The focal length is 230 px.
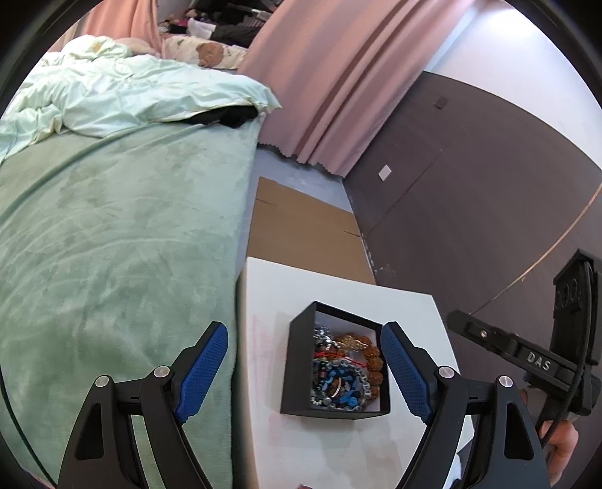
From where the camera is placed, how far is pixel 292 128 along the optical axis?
1330mm

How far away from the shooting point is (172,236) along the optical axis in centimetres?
25.8

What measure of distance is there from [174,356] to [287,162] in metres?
1.562

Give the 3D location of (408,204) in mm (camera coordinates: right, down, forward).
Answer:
(532, -287, 1064)

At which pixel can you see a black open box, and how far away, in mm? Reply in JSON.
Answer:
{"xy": [297, 361], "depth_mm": 211}

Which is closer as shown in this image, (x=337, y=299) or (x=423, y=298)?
(x=337, y=299)

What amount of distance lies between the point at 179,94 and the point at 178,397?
62.1 centimetres

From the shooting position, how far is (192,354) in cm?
8.3

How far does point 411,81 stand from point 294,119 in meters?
0.866

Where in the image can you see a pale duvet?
(124, 98)

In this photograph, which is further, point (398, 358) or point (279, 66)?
point (279, 66)

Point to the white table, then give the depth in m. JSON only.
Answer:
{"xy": [338, 297], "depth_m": 0.341}

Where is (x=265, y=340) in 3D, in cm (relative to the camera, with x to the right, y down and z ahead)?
(-4.1, 8.7, 24.1)

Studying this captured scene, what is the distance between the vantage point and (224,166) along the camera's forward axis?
415mm

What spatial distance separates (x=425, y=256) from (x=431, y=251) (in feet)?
0.110

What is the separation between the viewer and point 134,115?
32.7cm

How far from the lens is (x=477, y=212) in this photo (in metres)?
0.694

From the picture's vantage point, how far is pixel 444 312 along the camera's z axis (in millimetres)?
747

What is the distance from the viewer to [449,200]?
2.733 feet

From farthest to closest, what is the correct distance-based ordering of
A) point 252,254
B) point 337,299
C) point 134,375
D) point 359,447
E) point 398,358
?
point 252,254
point 337,299
point 359,447
point 134,375
point 398,358

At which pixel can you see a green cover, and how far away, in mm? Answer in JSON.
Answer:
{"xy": [113, 233], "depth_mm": 211}

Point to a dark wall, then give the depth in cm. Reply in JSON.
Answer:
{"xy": [470, 180], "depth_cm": 73.8}
